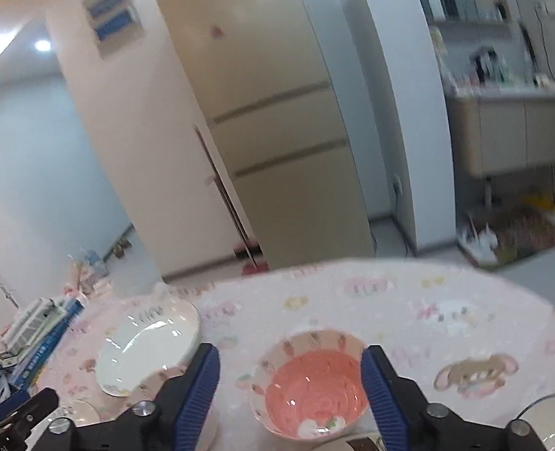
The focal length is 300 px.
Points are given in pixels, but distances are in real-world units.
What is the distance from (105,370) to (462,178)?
2.014 meters

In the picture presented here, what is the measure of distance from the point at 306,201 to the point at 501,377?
3.671ft

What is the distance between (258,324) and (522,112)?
5.083ft

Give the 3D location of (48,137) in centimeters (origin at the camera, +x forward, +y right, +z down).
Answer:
(247.7, -244.0, -105.7)

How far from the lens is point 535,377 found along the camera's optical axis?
7.64 inches

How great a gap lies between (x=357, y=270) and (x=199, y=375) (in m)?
0.390

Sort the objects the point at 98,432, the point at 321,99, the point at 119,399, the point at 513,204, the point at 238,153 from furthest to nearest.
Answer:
the point at 513,204 > the point at 238,153 > the point at 321,99 > the point at 119,399 > the point at 98,432

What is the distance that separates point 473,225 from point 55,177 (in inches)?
143.45

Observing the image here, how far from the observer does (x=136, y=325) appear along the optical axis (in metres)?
0.478

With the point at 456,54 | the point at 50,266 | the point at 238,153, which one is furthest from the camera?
the point at 50,266

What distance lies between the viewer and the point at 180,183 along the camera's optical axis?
179.7cm

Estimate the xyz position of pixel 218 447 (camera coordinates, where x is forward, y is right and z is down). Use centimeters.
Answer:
(25.6, -6.7, 23.3)

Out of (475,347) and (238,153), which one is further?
(238,153)

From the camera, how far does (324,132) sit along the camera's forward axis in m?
1.158

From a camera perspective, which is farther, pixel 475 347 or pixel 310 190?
pixel 310 190

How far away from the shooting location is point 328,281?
44.8 cm

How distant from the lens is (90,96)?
153.6 cm

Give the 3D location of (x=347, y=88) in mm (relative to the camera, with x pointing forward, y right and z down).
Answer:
(1535, 373, -775)

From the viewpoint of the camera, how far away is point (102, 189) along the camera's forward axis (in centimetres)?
324.3

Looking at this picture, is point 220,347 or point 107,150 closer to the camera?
point 220,347

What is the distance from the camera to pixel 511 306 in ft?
0.928

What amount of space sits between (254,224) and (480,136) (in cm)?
115.8

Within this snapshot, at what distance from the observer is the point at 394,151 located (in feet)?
4.717
